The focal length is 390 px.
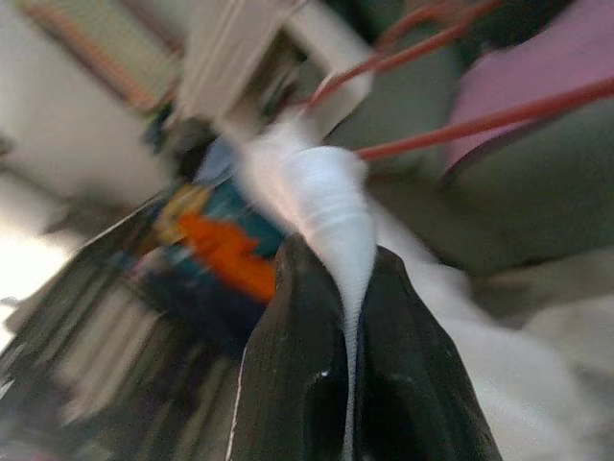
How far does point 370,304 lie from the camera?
67mm

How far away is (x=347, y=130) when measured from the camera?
938 mm

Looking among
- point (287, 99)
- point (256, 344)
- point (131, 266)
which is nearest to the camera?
point (256, 344)

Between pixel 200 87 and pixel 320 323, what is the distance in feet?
3.457

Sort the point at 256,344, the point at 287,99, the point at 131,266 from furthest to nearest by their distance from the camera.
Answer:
the point at 287,99 → the point at 131,266 → the point at 256,344

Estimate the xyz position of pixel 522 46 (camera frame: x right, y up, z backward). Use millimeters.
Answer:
(475, 412, -854)

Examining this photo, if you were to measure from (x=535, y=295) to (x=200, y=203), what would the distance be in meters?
0.926

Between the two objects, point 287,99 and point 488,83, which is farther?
point 287,99

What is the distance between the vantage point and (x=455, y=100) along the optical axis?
895 mm

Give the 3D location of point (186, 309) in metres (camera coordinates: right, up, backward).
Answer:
(-0.252, -0.162, -0.790)

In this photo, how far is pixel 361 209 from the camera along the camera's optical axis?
81 millimetres

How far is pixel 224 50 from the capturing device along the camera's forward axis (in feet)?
3.087

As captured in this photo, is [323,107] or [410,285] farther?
[323,107]

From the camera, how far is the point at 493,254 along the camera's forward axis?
92.4 centimetres

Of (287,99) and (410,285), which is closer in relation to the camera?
(410,285)

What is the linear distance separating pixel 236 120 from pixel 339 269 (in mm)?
1091

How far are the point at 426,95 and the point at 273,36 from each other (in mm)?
400

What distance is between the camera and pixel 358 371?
0.210ft

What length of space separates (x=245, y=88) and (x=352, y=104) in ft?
1.217

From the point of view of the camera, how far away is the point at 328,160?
0.302 feet

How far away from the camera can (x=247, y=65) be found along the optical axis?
98.0 centimetres

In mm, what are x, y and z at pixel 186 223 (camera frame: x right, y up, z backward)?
(-272, 17, -853)
